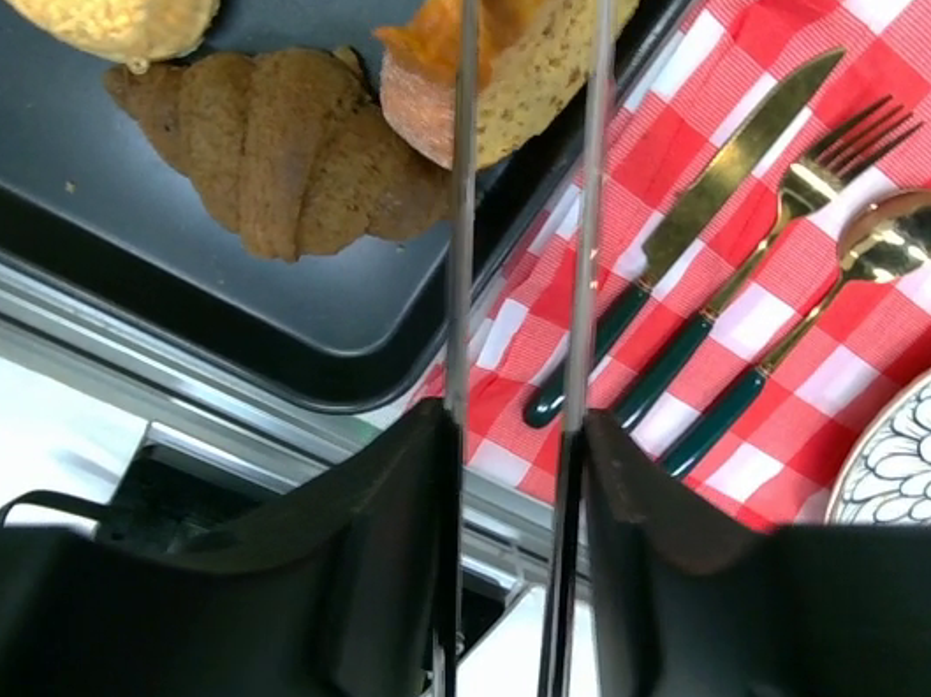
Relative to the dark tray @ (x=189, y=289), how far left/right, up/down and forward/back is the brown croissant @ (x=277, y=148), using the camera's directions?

Right 0.062 meters, up 0.038 meters, back 0.069 meters

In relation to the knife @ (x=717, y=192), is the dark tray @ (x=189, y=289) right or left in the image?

Left

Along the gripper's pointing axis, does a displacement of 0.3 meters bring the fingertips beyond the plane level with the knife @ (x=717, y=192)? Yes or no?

Yes

